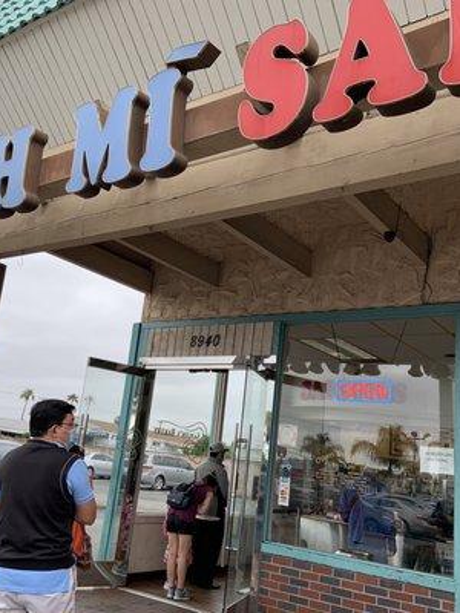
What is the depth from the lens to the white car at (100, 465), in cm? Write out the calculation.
Edge pixels: (85, 461), (113, 461)
True size across the view ≈ 32.7 cm
Size in the image = 113 - 85 = 28 px
Focal length ≈ 650 px
Depth = focal length * true size / size in the image = 650 * 32.7 / 28 = 759.1 cm
